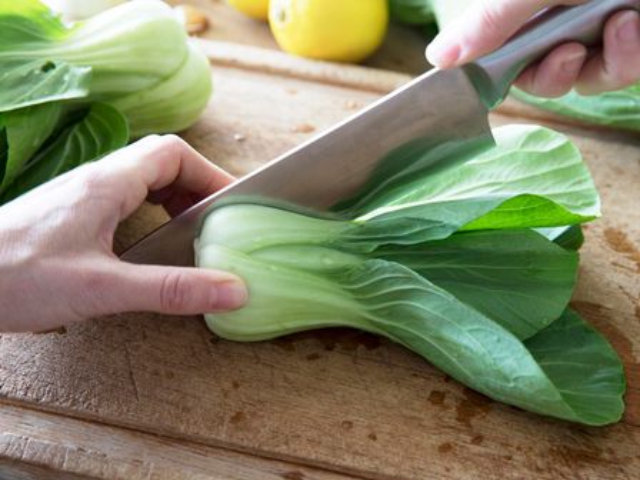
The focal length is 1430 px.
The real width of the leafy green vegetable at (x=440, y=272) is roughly 4 inches.
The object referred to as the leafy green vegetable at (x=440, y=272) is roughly 8 inches long.
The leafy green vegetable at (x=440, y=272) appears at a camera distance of 25 inches.
